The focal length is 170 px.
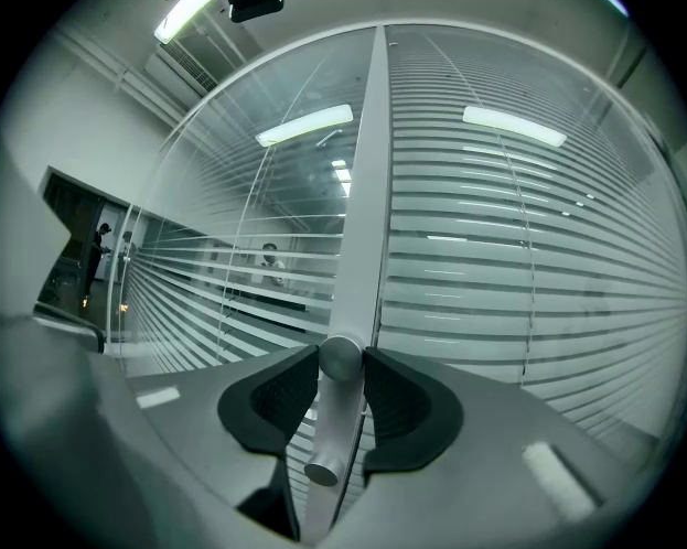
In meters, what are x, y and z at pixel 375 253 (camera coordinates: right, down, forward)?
(0.026, -0.018, 0.134)

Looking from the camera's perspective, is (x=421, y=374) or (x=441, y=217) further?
(x=441, y=217)

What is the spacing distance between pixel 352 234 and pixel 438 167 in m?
0.132

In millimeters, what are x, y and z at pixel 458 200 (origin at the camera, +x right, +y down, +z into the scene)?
(117, -76, 140)

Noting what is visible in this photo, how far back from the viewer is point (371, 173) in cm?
13.3

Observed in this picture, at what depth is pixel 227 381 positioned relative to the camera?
0.057 meters

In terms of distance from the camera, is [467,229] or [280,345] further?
[280,345]

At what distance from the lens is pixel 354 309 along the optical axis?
0.427 ft

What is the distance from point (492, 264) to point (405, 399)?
142 mm

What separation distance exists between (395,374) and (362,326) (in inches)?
2.10

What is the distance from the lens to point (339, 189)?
20.4 cm

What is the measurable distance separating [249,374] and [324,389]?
0.242ft

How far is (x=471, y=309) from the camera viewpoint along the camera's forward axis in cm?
12.4

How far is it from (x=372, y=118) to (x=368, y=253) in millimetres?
156

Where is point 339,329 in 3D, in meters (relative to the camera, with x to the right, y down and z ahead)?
(-0.004, 0.044, 0.129)

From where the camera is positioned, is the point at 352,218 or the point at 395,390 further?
the point at 352,218

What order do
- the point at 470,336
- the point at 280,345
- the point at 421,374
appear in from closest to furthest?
1. the point at 421,374
2. the point at 470,336
3. the point at 280,345

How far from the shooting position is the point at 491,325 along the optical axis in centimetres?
11.5

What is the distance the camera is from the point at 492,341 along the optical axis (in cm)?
11.1

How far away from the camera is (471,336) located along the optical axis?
11.9 cm

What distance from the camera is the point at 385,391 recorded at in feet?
0.279

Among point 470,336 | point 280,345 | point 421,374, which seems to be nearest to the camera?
point 421,374

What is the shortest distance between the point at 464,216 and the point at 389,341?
140mm
